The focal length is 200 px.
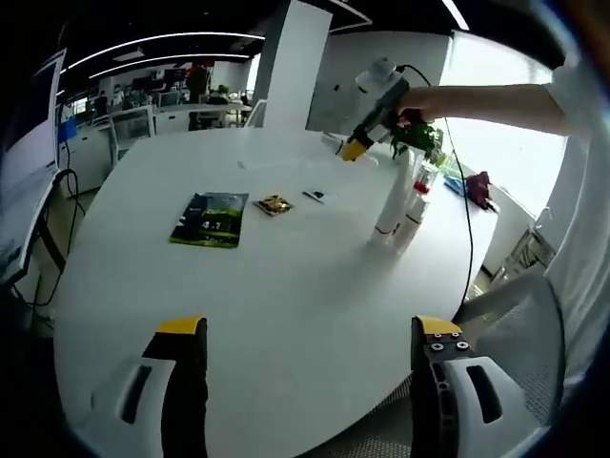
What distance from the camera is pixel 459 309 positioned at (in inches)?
10.37

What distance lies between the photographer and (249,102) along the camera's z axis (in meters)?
3.028

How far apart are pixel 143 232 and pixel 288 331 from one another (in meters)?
0.289

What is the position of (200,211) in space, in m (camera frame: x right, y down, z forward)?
(-0.200, -0.032, 0.335)

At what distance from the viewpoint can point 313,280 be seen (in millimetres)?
273

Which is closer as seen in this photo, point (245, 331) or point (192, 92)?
point (245, 331)

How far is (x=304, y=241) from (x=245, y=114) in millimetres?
3740

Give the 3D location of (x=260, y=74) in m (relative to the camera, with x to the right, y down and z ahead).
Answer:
(-0.721, -2.300, 2.315)

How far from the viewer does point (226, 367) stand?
15.4 cm

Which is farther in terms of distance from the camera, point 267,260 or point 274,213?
point 274,213

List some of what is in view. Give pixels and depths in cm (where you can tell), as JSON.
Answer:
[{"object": "table", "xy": [286, 286], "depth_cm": 25.4}, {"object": "red band", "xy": [420, 189]}, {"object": "grey chair", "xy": [519, 315]}]

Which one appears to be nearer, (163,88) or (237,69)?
(163,88)

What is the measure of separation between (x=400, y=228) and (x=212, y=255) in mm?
305

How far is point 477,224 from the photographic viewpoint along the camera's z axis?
0.622m

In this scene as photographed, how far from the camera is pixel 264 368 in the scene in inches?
6.45

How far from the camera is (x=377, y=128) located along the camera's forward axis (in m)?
0.285

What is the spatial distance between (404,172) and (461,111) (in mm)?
147

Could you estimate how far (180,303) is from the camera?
19.4cm
